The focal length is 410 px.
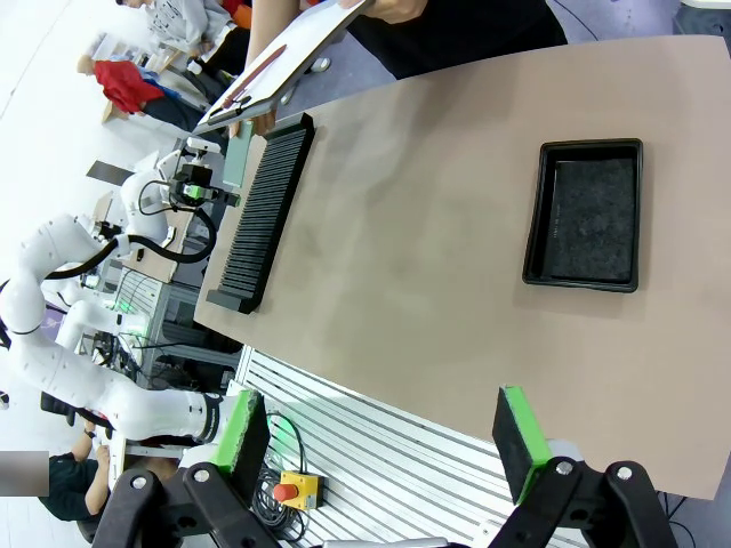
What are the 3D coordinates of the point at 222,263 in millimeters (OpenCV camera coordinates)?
(-377, -50, 1026)

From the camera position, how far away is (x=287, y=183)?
892 millimetres

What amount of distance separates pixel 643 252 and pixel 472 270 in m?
0.230

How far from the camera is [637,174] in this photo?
385 millimetres

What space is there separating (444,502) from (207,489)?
641mm

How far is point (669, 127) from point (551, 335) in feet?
1.011

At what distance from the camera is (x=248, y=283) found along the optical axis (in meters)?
0.881

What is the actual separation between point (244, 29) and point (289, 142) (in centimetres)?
274.1

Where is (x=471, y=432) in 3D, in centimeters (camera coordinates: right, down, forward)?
(13.0, 18.7, 47.9)

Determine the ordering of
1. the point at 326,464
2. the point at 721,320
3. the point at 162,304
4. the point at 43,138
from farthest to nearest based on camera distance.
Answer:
the point at 43,138 → the point at 162,304 → the point at 326,464 → the point at 721,320

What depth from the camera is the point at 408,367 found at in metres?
0.571

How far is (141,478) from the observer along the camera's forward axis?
0.302 feet

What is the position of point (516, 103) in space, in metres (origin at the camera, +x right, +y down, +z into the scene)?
(0.229, -0.274, 0.559)

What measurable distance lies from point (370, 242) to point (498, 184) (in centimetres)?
24.0

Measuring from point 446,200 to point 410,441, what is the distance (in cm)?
42.4

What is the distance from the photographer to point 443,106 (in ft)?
2.175

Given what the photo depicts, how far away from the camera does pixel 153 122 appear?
4377 millimetres

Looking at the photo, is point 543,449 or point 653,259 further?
point 653,259

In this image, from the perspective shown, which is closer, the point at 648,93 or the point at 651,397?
the point at 651,397

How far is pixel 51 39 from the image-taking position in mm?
3060

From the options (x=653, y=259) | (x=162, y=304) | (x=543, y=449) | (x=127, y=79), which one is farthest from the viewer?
(x=127, y=79)

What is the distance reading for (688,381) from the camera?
0.321 metres

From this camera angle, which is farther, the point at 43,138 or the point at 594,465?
the point at 43,138
